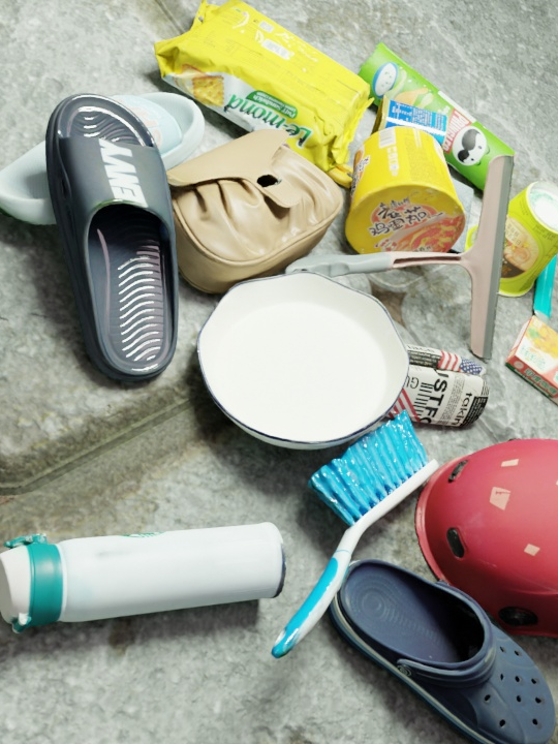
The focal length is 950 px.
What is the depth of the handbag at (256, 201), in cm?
99.9
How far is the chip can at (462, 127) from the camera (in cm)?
125.5
